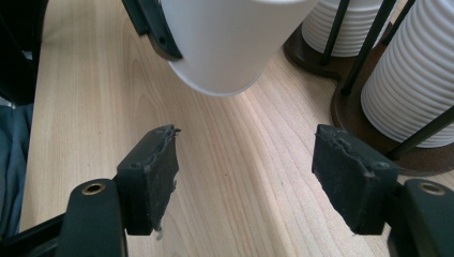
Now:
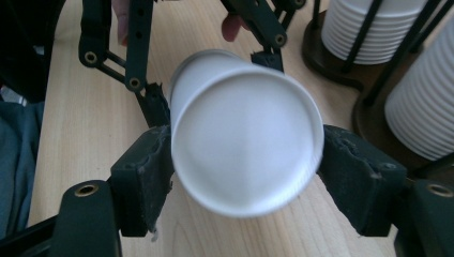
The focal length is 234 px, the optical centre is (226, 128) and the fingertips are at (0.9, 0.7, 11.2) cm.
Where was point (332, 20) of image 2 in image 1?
[309, 16]
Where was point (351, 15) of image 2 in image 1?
[325, 10]
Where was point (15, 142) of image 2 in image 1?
[5, 143]
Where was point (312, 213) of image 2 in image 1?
[294, 198]
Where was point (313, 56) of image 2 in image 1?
[293, 50]
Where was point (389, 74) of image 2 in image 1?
[360, 65]
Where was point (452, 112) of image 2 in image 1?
[414, 96]
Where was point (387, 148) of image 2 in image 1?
[361, 132]
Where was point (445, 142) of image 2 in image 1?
[411, 125]
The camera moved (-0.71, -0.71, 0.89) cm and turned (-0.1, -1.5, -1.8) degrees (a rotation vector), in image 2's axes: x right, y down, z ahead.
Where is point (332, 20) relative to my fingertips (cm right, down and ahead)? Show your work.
Match in image 1: (309, 16)
Lens distortion: small
Corrected for the turn = (309, 16) rotated by (0.1, 1.5, 1.8) degrees = (320, 17)
Disparity in x = 320 - 332 = -12 px
Pixels from centre = 320 - 226 = 94 px
Depth = (focal length * move right - pixels from centre * move ahead) / disparity = (234 * (-0.71) - 94 * 0.89) / (-12) = (-166.14 - 83.66) / (-12) = -249.8 / (-12) = 20.8 cm
Right of the camera = (x - centre x) * depth / focal length = (332 - 226) * 20.8 / 234 = 9.4 cm
Down from the camera = (y - centre y) * depth / focal length = (20 - 128) * 20.8 / 234 = -9.6 cm
Offset = (right, down, depth) - fingertips = (9.4, -9.6, 20.8) - (0.9, 0.7, 11.2) = (8.5, -10.3, 9.6) cm
Between the fingers? no
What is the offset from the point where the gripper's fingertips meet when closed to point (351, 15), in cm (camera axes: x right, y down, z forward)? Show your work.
Match in image 1: (325, 10)
Lens distortion: small
Corrected for the turn = (325, 10) rotated by (0.1, 1.5, 1.8) degrees = (336, 11)
Disparity in x = 336 - 351 = -15 px
Pixels from centre = 336 - 226 = 110 px
Depth = (focal length * move right - pixels from centre * move ahead) / disparity = (234 * (-0.71) - 110 * 0.89) / (-15) = (-166.14 - 97.9) / (-15) = -264.04 / (-15) = 17.6 cm
Right of the camera = (x - centre x) * depth / focal length = (351 - 226) * 17.6 / 234 = 9.4 cm
Down from the camera = (y - centre y) * depth / focal length = (15 - 128) * 17.6 / 234 = -8.5 cm
Offset = (right, down, depth) - fingertips = (9.4, -8.5, 17.6) - (0.9, 0.7, 11.2) = (8.5, -9.2, 6.4) cm
Between the fingers? no
